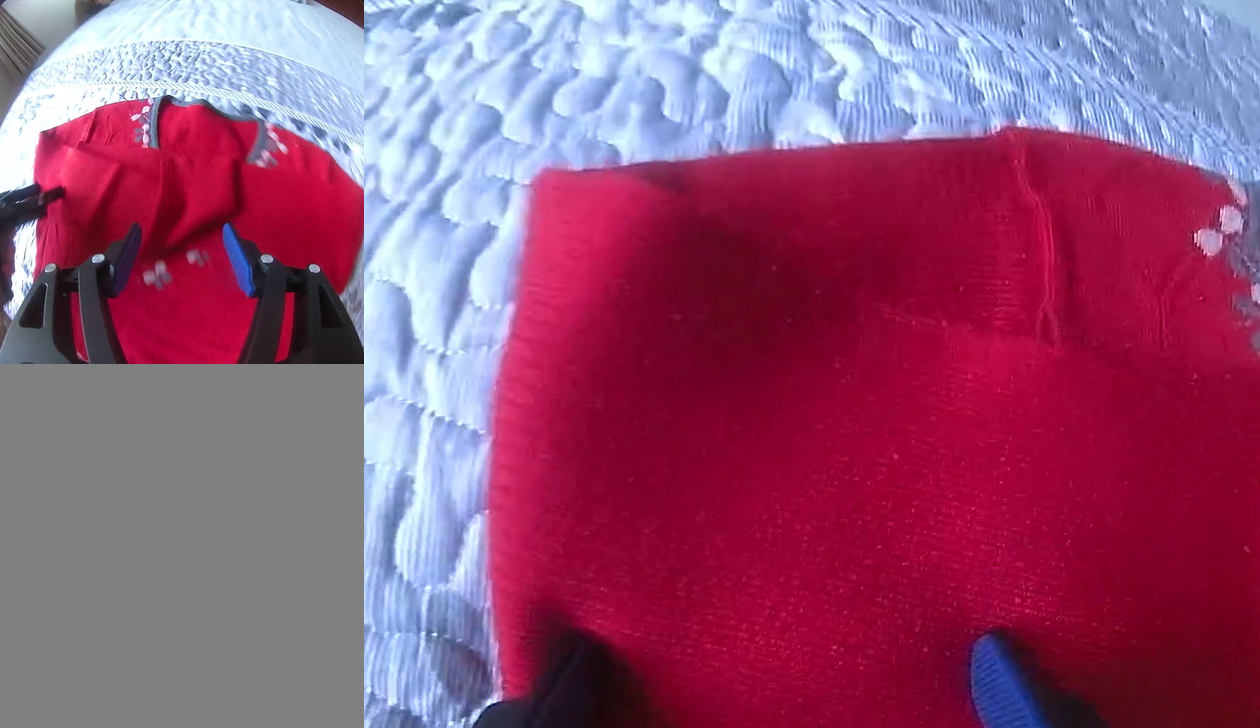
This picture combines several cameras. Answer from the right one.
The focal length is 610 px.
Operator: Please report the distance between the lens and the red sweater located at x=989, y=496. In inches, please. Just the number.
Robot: 4.6
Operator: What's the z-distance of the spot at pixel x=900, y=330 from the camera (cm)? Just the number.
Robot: 13.1
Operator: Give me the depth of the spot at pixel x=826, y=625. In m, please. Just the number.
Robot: 0.103
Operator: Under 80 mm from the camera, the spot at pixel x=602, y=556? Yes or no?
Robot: No.
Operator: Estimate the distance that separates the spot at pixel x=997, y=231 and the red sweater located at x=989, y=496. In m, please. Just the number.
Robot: 0.071
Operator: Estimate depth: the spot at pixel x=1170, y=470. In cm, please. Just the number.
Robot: 12.6
